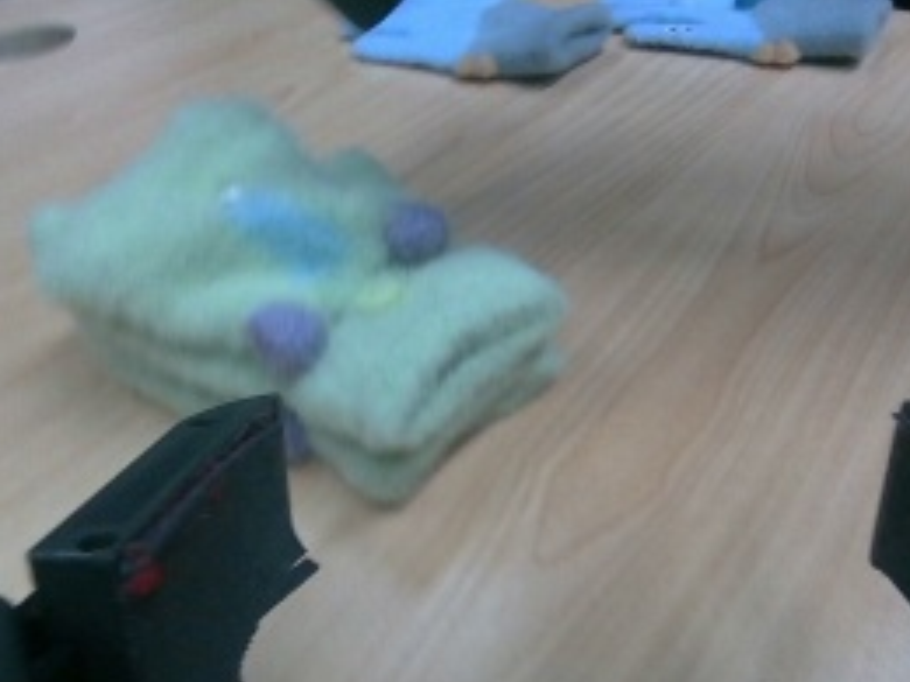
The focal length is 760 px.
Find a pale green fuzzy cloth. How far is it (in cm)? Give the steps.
Position in the image: (155, 267)
Edge pixels: (90, 193), (519, 407)
Apparent size = √((519 - 90)² + (407 - 193)²) = 479 px
True size ≈ 11.1 cm
Distance = focal length · true size / apparent size = 760 · 11.1 / 479 = 17.6 cm
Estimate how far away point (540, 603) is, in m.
0.150
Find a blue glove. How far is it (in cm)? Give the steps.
Position in the image: (481, 40)
Edge pixels: (355, 38), (603, 38)
Apparent size = 603 - 355 = 248 px
True size ≈ 11.7 cm
Distance = focal length · true size / apparent size = 760 · 11.7 / 248 = 35.9 cm
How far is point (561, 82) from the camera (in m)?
0.328
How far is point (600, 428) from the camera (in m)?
0.183
